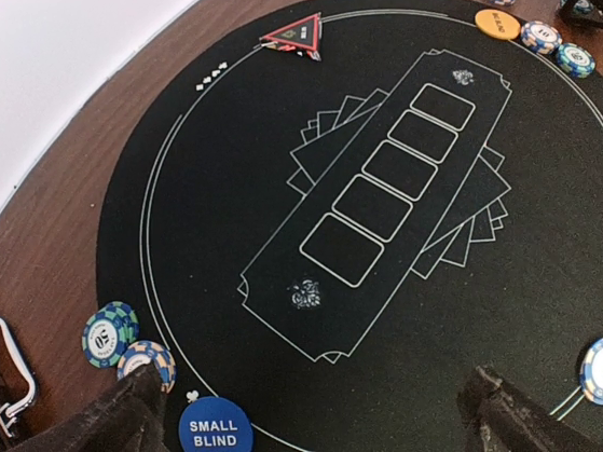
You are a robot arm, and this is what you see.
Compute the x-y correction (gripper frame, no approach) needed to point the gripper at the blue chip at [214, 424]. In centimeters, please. Shift 5.8cm left and 11.0cm down.
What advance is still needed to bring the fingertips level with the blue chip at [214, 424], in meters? Around 0.051m to go.
